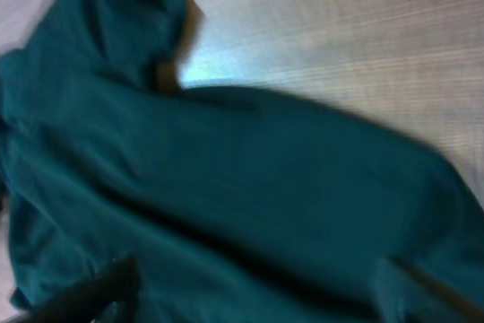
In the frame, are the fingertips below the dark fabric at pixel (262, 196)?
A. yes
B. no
A
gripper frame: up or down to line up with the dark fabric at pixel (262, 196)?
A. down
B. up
A
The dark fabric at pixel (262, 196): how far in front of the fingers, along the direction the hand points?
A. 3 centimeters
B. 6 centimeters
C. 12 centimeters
C
